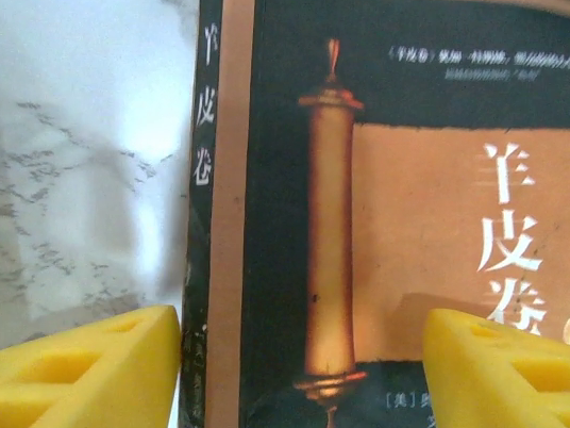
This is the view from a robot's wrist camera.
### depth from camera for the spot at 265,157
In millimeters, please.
92 millimeters

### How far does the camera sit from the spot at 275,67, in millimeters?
93 millimeters

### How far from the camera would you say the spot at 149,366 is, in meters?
0.079 meters

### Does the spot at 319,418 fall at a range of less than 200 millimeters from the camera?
yes

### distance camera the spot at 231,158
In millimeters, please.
89 millimeters

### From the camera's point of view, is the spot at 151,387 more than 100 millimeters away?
no

